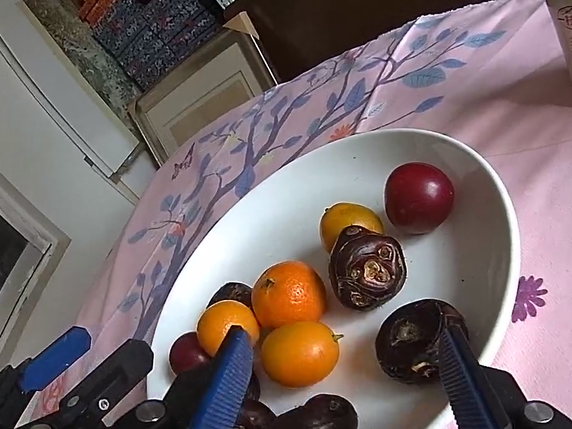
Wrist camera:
Q1. The gripper's maximum opening is 9 cm. Is the small red fruit at 418,191 narrow enough to go between the fingers? Reply YES or NO.
A1. YES

Q2. Using the small red fruit at 418,191 as the origin, is the white plate at 466,265 up or down along the image's vertical axis?
A2. down

